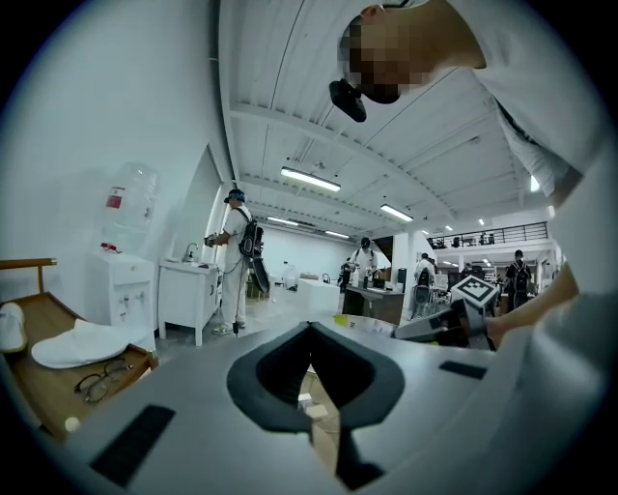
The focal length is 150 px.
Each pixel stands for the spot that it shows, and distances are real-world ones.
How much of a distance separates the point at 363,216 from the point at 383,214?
694mm

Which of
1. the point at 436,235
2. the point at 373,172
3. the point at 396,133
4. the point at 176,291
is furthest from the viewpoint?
the point at 436,235

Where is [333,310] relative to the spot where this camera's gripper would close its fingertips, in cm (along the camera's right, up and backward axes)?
(62.6, -150.3, -332.8)

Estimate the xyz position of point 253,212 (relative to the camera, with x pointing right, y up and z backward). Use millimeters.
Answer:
(-1839, 1225, -4640)

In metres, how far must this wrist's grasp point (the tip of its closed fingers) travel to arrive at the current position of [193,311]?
1.65

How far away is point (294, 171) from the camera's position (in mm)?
2483

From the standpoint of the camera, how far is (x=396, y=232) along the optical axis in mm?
4906

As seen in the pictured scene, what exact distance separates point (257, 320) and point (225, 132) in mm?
3294

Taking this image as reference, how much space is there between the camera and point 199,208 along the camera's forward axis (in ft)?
7.10

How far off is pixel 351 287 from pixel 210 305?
2.02 metres

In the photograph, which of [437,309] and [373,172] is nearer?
[373,172]

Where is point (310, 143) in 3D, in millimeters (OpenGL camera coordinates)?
(38, 1783, -2151)

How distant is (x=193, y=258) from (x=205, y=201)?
1.25 m

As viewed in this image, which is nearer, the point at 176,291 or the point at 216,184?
the point at 176,291

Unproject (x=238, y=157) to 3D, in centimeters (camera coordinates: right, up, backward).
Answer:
(-146.5, 194.1, -261.3)

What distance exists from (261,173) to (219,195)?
113.3cm

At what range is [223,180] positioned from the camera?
2.91 meters

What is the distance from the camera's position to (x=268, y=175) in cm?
325.5

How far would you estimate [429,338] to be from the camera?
15.8cm

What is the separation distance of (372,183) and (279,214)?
2988 mm

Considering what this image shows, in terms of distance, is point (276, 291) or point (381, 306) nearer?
point (381, 306)

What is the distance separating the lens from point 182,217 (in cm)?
162.1

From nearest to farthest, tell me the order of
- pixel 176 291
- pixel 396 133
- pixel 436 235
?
pixel 176 291 < pixel 396 133 < pixel 436 235

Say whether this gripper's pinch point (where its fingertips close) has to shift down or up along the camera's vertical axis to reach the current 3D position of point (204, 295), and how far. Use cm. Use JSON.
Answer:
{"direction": "down", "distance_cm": 41.8}

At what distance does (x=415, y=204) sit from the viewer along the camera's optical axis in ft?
11.06

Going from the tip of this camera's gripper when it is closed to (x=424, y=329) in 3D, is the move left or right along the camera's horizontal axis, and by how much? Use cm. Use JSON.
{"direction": "right", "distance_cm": 16.5}

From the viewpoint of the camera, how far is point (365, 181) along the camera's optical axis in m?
2.96
